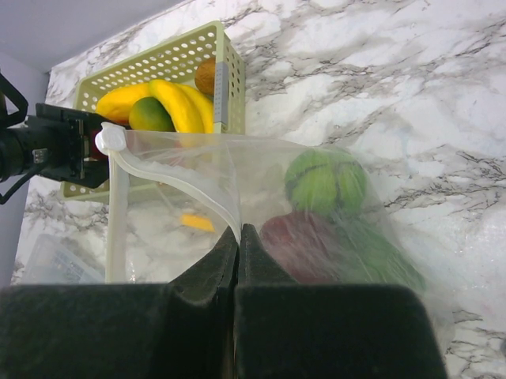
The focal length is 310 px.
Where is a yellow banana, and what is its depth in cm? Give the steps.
Position in the image: (183, 112)
Endpoints: (168, 112), (188, 99)
Apparent size = sqrt((188 - 168)^2 + (112 - 99)^2) = 24 px
Physical size ≈ 3.2 cm
Distance = focal length * physical size / apparent size = 310 * 3.2 / 24 = 41.3 cm
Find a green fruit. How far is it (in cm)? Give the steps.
Position in the image: (326, 181)
Endpoints: (285, 182), (366, 182)
Apparent size = 366 - 285 = 81 px
Physical size ≈ 9.0 cm
Distance = focal length * physical size / apparent size = 310 * 9.0 / 81 = 34.4 cm
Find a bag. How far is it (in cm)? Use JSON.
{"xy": [317, 213], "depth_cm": 34.2}
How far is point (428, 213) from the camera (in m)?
0.31
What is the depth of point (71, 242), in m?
0.57
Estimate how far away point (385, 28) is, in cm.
37.0
